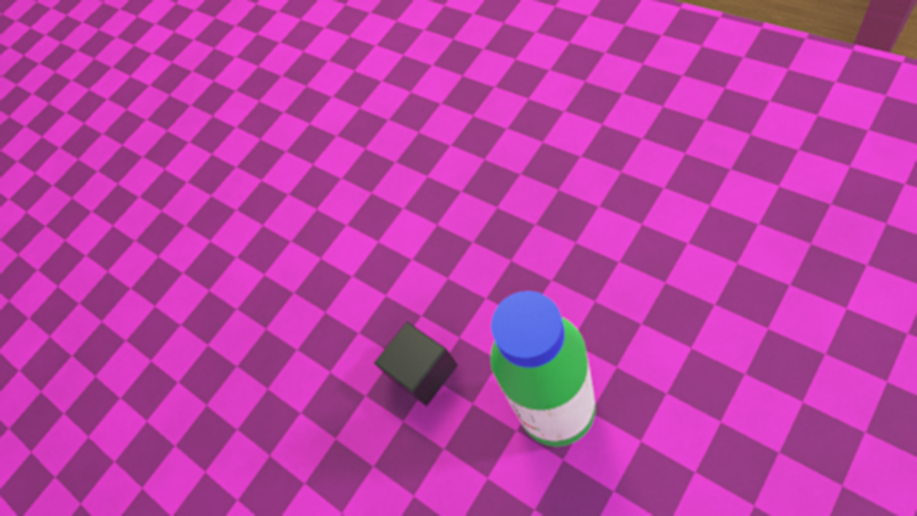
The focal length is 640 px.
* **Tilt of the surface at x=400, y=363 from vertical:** 90 deg
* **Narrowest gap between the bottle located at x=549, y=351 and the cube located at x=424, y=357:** 0.044m
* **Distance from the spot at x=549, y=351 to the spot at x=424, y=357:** 0.130m
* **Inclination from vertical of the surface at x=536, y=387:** 20 deg
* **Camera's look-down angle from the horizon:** 59 deg
